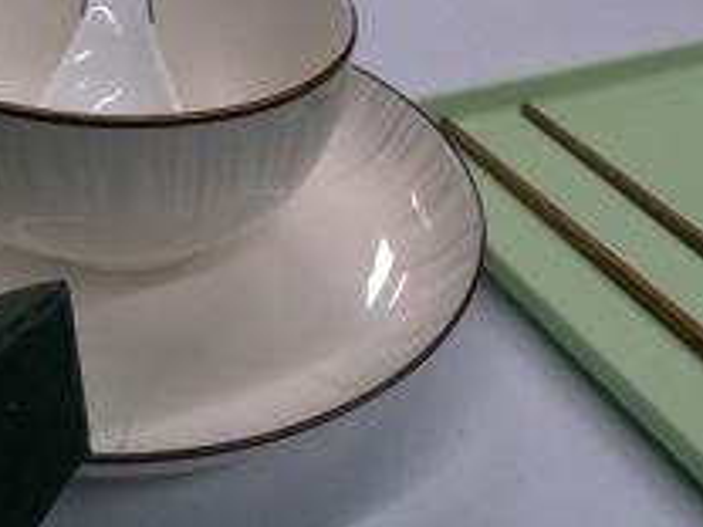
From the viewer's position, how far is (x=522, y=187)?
262 millimetres

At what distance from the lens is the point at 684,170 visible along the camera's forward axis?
0.967ft

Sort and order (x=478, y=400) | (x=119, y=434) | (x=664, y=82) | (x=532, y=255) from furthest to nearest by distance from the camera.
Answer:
1. (x=664, y=82)
2. (x=532, y=255)
3. (x=478, y=400)
4. (x=119, y=434)

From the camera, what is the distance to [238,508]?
166 millimetres

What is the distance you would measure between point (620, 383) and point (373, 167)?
0.333ft

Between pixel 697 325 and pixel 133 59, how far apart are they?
0.605 ft

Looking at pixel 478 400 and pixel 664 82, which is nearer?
pixel 478 400

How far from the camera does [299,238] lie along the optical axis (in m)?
0.222

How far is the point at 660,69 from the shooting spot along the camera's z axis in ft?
1.158

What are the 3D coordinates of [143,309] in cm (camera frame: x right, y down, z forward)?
(-5.5, 1.2, 19.5)

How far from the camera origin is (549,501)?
177mm

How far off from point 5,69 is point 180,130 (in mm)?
91

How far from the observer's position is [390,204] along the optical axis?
0.757 ft

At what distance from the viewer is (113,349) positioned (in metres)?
0.184

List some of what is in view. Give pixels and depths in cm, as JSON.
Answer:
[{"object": "white ceramic plate", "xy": [103, 302], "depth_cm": 19.5}, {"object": "bowl", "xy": [96, 177], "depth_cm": 14.1}]

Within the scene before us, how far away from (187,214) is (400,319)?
0.065m

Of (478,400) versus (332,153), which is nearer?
(478,400)

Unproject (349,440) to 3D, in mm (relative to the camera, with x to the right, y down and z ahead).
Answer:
(0, 45, 183)
